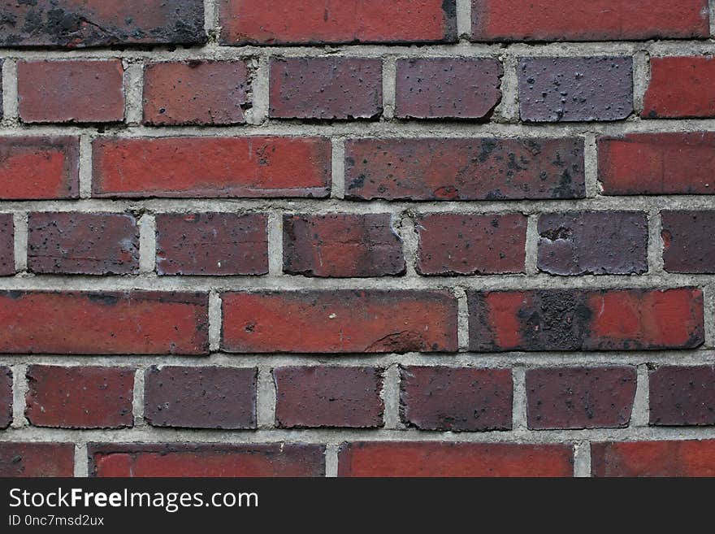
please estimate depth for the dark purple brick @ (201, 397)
90.8 centimeters, roughly.
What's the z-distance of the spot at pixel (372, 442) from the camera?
It's 91.2 centimeters away.
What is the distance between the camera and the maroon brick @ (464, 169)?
That's 90.2 centimeters.
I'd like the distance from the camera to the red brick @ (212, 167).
Roughly 90.1 centimeters.
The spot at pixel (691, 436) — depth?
Close to 91.2 centimeters.
